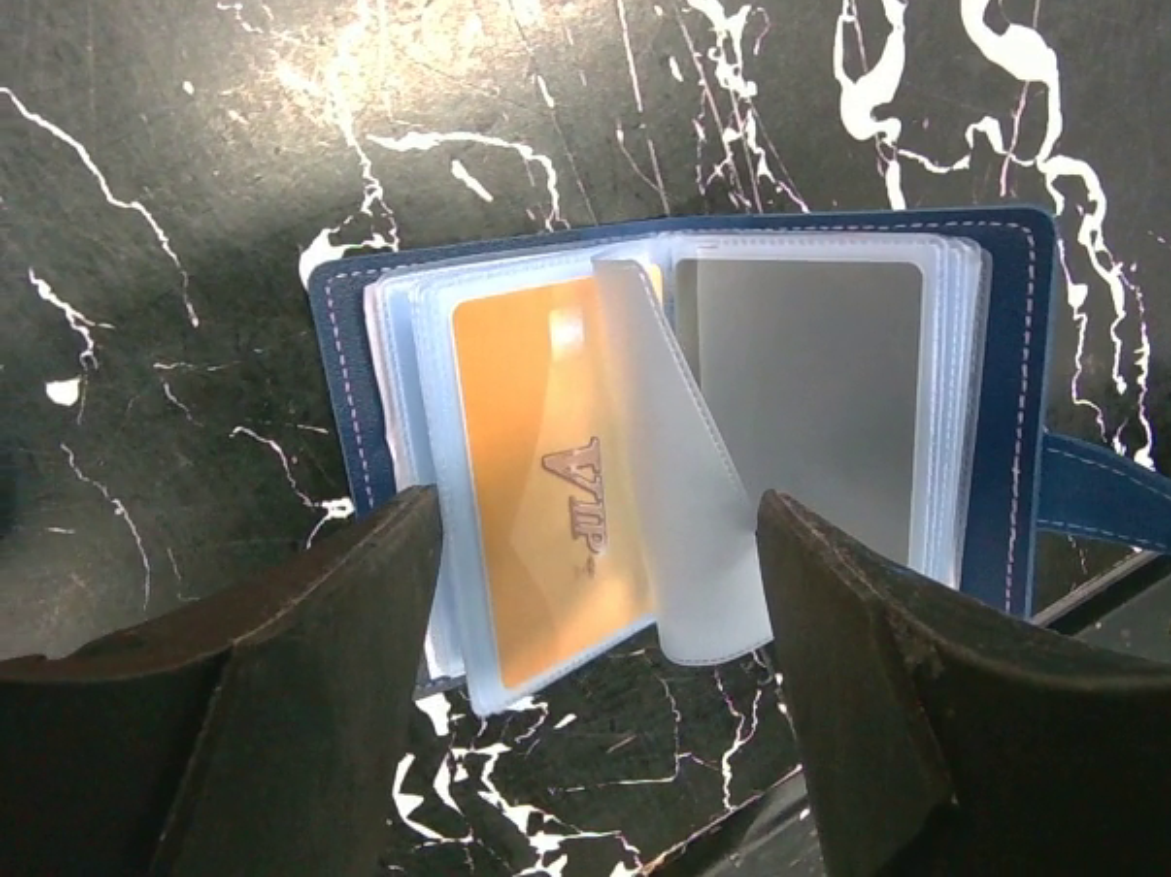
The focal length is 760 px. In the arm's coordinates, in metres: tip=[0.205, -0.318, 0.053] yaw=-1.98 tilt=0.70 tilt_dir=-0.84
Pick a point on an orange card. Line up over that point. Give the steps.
Orange card: at (533, 451)
Where the gripper would land: (572, 482)
Gap right in the picture: about -0.009 m
Gap up in the picture: about 0.008 m
Picture right, in the arm's axes = (cos(yaw), sin(yaw)) = (cos(-1.98), sin(-1.98)) = (-0.398, -0.917)
Picture up, in the arm's axes = (-sin(yaw), cos(yaw)) = (0.917, -0.398)
Move = gap right * picture right + gap up * picture up = -0.009 * (-0.398, -0.917) + 0.008 * (0.917, -0.398) = (0.011, 0.005) m
Goal = tip + move = (0.205, -0.318) + (0.011, 0.005) = (0.216, -0.313) m
Length of the move = sqrt(0.011^2 + 0.005^2) = 0.012 m
Lined up before moving (within 0.02 m)? 0.012 < 0.02, so yes
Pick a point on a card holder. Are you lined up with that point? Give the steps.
Card holder: at (1012, 422)
Where the gripper would land: (572, 482)
Gap right in the picture: about 0.067 m
Gap up in the picture: about 0.021 m
Picture right, in the arm's axes = (cos(yaw), sin(yaw)) = (cos(-1.98), sin(-1.98)) = (-0.398, -0.917)
Picture up, in the arm's axes = (-sin(yaw), cos(yaw)) = (0.917, -0.398)
Move = gap right * picture right + gap up * picture up = 0.067 * (-0.398, -0.917) + 0.021 * (0.917, -0.398) = (-0.007, -0.070) m
Goal = tip + move = (0.205, -0.318) + (-0.007, -0.070) = (0.198, -0.388) m
Length of the move = sqrt((-0.007)^2 + (-0.070)^2) = 0.070 m
Lined up (within 0.02 m)? 0.070 >= 0.02, so no
